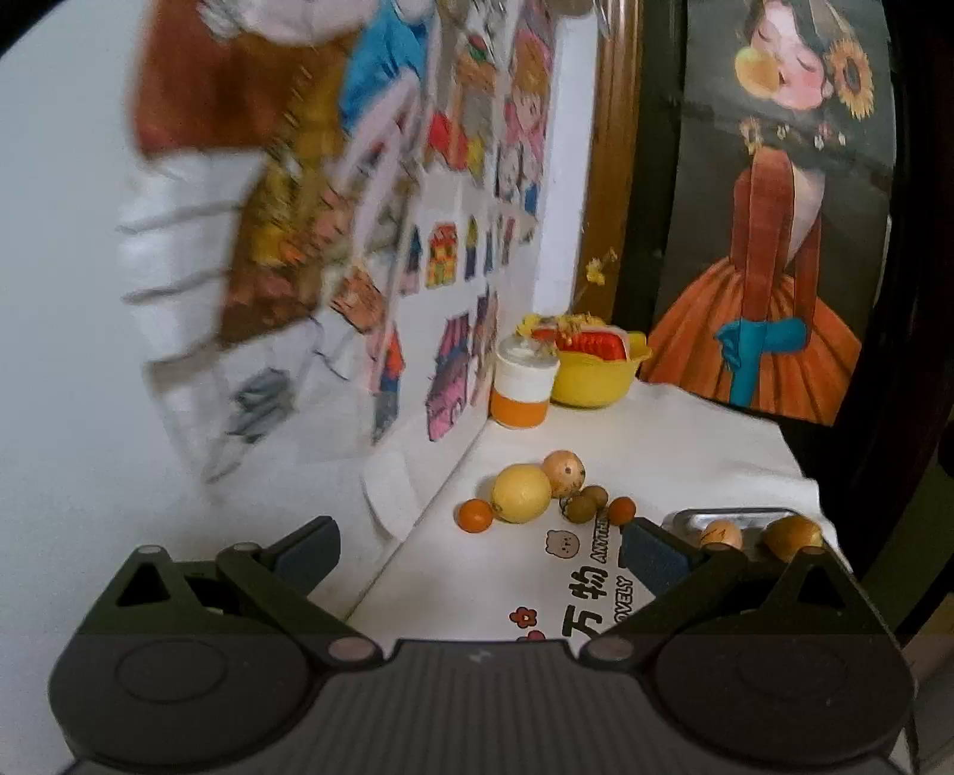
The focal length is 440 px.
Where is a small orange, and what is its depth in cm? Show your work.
Position in the image: (475, 515)
Opposite edges: (458, 512), (493, 519)
Size in pixels = √((493 - 458)² + (519 - 512)²) = 36 px
Physical size ≈ 3.3 cm
Distance from the camera = focal length × physical size / size in pixels = 440 × 3.3 / 36 = 40.3 cm
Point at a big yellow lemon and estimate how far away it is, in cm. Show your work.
Position in the image: (522, 488)
Opposite edges: (492, 493), (551, 493)
Size in pixels = 551 - 492 = 59 px
Physical size ≈ 5.8 cm
Distance from the camera = focal length × physical size / size in pixels = 440 × 5.8 / 59 = 43.3 cm
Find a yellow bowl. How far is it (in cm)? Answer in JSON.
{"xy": [588, 380], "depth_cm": 62.2}
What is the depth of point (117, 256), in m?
0.094
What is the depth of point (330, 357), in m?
0.229
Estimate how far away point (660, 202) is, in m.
0.847
